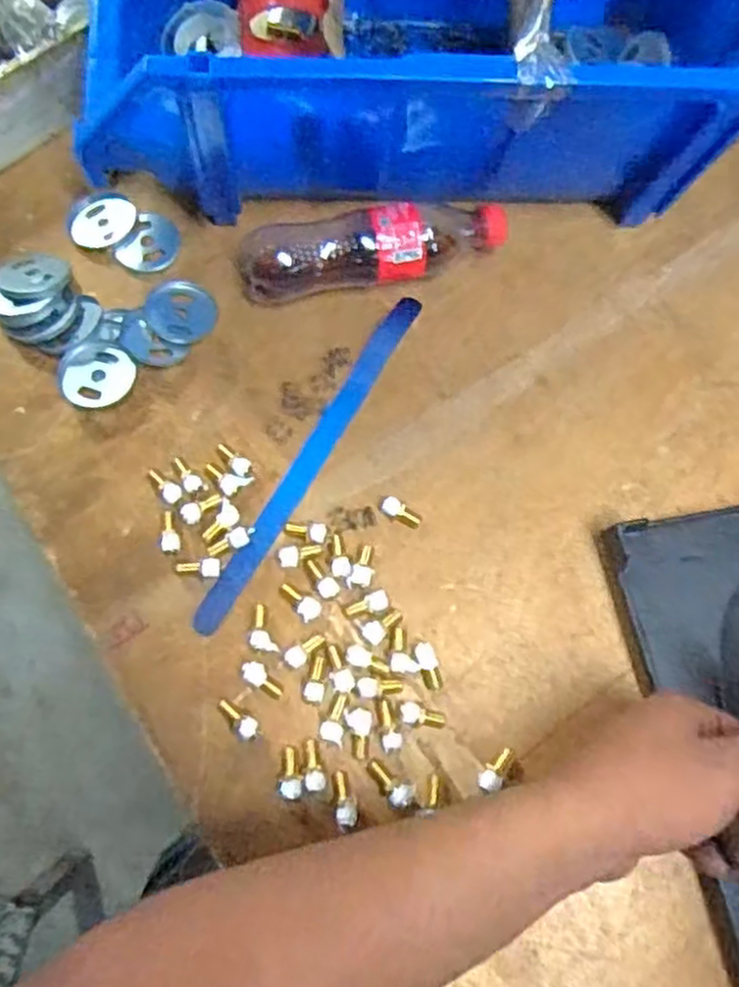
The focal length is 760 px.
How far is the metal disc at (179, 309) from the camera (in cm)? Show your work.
Opposite edges: (142, 313), (218, 313)
Actual size: about 5.5 cm
Apparent size = 218 - 142 = 76 px
Distance = focal length * actual size / apparent size = 760 * 5.5 / 76 = 55.0 cm
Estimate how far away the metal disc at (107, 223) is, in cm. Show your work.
Opposite edges: (68, 221), (136, 221)
Actual size: about 5.2 cm
Apparent size = 136 - 68 = 68 px
Distance = focal length * actual size / apparent size = 760 * 5.2 / 68 = 58.1 cm
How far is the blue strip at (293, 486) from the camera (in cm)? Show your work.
Opposite edges: (412, 297), (200, 633)
Actual size: about 27.5 cm
Apparent size = sqrt((412 - 200)^2 + (633 - 297)^2) = 397 px
Distance = focal length * actual size / apparent size = 760 * 27.5 / 397 = 52.6 cm
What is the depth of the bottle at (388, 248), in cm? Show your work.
Opposite edges: (237, 268), (507, 222)
Actual size: about 19.9 cm
Apparent size = sqrt((507 - 237)^2 + (268 - 222)^2) = 274 px
Distance = focal length * actual size / apparent size = 760 * 19.9 / 274 = 55.2 cm
